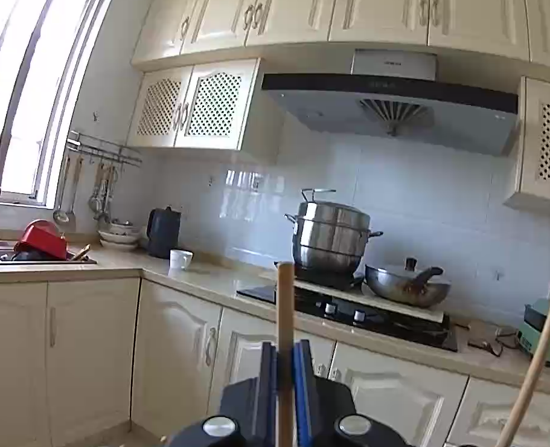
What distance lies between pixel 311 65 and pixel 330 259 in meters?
0.885

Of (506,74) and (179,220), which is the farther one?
(179,220)

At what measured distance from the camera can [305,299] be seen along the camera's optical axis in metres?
1.254

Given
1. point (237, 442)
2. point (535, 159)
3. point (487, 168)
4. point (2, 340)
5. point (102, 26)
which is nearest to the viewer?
point (237, 442)

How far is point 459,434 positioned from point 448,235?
826 mm

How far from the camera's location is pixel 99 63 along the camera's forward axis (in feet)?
5.572

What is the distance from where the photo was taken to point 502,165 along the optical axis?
1343 millimetres

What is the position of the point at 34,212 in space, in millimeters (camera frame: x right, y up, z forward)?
(-1163, 78, 1529)

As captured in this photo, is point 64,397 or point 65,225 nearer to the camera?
point 64,397

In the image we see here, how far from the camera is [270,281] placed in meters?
1.596

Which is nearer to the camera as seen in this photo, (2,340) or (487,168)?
(2,340)

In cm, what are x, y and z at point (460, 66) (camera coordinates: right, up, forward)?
(70.8, 62.5, 121.4)

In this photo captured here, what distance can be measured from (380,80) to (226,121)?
2.433 ft

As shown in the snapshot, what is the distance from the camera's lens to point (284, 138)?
5.931 ft

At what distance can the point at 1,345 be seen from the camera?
88.0 centimetres

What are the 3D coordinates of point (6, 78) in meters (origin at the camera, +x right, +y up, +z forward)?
(-1.270, 0.726, 1.327)

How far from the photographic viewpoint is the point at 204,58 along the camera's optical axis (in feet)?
5.601

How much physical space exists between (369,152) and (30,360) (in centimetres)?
158.8

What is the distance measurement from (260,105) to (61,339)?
127.2cm

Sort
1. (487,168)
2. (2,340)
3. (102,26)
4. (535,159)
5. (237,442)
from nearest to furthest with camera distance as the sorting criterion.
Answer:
1. (237,442)
2. (2,340)
3. (535,159)
4. (487,168)
5. (102,26)

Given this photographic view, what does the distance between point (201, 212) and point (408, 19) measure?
1.383 metres

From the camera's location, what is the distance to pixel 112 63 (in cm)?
177.0

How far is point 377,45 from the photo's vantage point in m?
1.281
